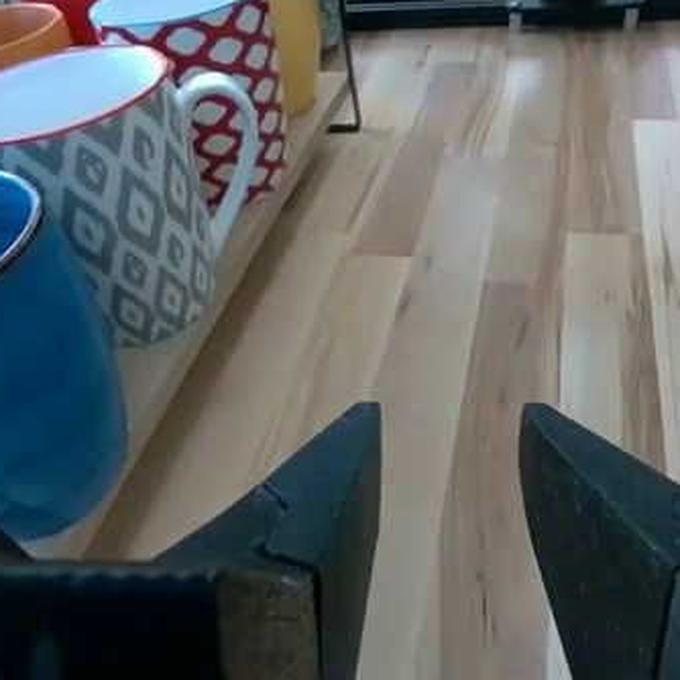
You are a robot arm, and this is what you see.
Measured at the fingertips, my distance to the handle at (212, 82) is two hundred twelve millimetres.
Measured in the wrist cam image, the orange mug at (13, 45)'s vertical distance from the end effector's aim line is seventy-two millimetres up.
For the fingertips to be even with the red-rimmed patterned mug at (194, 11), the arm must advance two hundred thirty millimetres.
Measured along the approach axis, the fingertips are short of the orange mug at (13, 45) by two hundred forty-four millimetres.
